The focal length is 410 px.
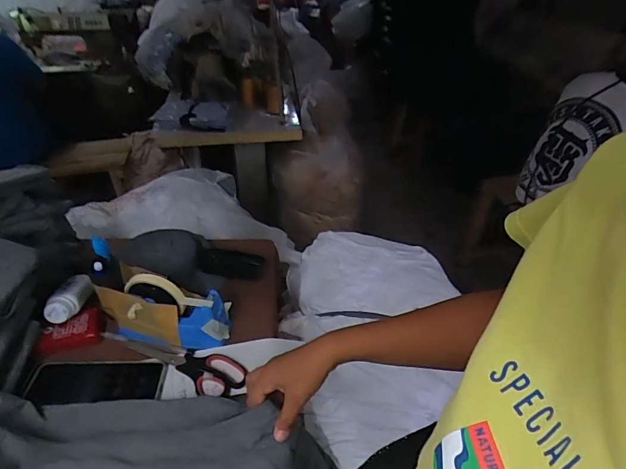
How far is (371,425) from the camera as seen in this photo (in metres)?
0.673

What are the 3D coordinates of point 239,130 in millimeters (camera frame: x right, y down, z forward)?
(-253, -360, 1398)

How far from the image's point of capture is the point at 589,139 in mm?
1138

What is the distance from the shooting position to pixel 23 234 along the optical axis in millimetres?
561

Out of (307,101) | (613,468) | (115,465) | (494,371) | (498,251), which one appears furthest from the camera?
(498,251)

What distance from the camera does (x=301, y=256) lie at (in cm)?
94.2

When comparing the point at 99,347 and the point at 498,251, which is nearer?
the point at 99,347

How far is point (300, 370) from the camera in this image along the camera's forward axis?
458mm

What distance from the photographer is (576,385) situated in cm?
18.3

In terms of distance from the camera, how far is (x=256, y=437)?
0.465 metres

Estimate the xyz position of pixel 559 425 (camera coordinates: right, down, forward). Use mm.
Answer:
(111, 86, 182)

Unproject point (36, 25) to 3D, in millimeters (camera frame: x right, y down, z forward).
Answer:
(-1278, -967, 1877)

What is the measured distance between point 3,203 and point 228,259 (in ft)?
1.105

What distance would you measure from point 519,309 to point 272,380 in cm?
31.5

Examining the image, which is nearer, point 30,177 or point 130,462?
point 130,462

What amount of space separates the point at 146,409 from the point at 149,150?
151.4 cm

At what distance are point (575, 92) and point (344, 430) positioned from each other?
3.801ft

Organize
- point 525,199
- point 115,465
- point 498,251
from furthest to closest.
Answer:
point 498,251, point 525,199, point 115,465

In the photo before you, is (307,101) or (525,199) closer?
(525,199)

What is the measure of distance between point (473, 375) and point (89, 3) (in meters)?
2.591

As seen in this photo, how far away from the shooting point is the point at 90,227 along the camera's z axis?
857 mm

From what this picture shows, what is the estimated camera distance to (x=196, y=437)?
1.533ft

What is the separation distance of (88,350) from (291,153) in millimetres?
972
